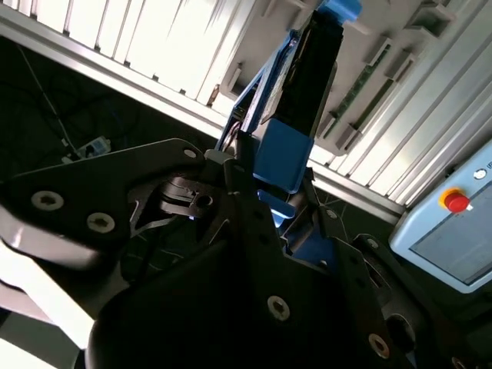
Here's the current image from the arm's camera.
1. Can I get the width of the red button? Round it.
About 3 cm
2. i need the depth for the red button
Round it.
About 44 cm
